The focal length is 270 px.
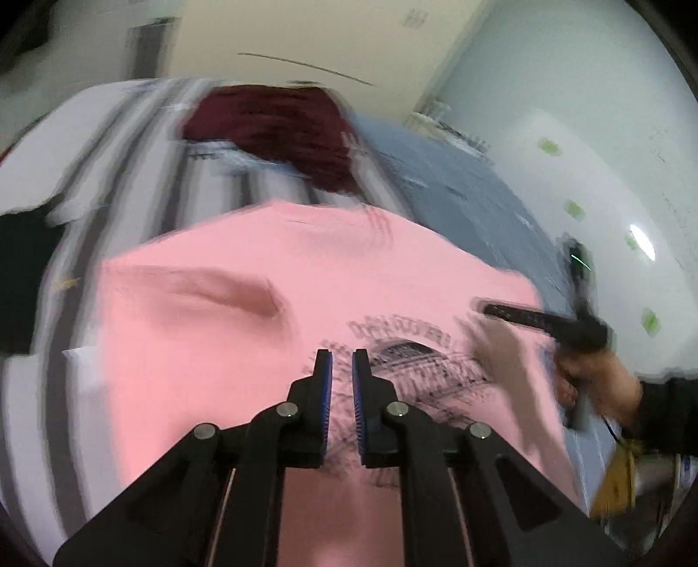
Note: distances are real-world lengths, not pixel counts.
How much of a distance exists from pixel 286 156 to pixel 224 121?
146 millimetres

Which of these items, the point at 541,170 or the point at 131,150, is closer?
the point at 131,150

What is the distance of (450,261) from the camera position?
1.373 feet

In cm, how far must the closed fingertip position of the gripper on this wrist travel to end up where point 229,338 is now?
12.3

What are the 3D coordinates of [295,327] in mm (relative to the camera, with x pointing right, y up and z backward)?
(-42, -37, -241)

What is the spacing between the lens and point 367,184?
466mm

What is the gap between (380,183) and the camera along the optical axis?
0.490 meters

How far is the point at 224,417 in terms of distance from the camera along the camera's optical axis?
0.171 metres

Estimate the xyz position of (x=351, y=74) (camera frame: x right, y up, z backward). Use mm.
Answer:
(53, 1157, -1141)

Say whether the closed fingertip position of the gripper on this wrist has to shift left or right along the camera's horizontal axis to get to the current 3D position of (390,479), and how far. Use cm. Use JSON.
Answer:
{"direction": "right", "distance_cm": 4.2}

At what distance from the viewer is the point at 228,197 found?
310 mm

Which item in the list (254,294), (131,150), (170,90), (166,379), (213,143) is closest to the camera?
(166,379)

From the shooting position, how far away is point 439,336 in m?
0.306

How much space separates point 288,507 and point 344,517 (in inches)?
1.81

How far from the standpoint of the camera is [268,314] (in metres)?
0.237

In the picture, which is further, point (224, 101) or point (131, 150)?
point (224, 101)

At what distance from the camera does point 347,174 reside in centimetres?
39.9

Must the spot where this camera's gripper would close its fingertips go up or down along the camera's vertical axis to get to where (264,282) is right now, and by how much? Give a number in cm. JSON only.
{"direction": "up", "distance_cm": 3.8}

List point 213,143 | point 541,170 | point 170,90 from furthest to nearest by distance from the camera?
point 541,170, point 170,90, point 213,143

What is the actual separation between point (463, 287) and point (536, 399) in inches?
8.94

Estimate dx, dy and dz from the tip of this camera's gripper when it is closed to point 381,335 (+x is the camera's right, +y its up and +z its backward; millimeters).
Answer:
(41, -16, -142)

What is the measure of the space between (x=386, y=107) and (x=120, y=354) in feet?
5.654

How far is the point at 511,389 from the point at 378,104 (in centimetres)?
160.9

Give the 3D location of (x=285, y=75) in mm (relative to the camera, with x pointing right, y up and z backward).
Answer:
(-288, 1091, -1059)

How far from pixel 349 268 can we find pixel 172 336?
20.3 centimetres

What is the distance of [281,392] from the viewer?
0.200 metres

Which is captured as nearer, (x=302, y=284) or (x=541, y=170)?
(x=302, y=284)
